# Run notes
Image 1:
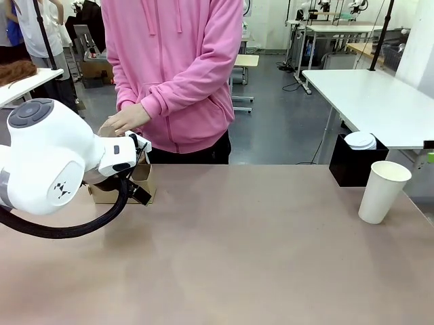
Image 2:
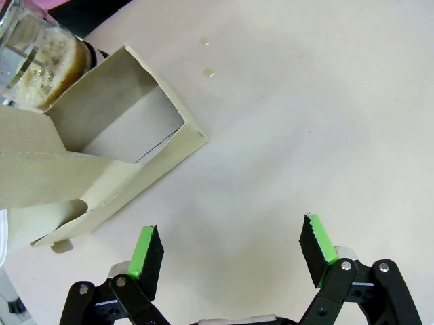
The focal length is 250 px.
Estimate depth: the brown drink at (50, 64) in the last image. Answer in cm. about 17.7 cm
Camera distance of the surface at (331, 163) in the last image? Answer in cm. about 22.7 cm
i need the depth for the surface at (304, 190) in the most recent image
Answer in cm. about 23.0 cm
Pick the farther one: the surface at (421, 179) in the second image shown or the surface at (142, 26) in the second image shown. the surface at (142, 26) in the second image shown
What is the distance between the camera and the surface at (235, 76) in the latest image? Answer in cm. about 24.6 cm
